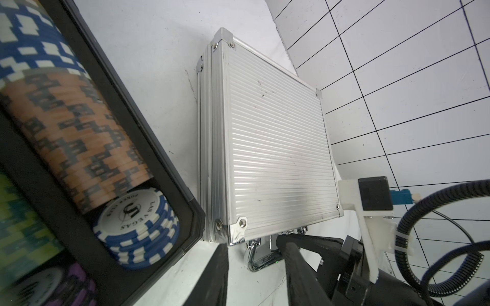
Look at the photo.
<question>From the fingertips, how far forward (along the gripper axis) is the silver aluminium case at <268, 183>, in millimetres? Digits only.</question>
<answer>82</answer>
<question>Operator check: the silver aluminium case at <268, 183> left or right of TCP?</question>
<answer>right</answer>
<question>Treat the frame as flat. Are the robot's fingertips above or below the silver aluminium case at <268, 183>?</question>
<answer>below</answer>
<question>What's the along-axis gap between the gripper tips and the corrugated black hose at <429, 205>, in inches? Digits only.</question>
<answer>2.0</answer>
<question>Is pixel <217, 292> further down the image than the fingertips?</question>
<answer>yes</answer>
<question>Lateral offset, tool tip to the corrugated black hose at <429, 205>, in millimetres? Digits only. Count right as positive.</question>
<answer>155</answer>
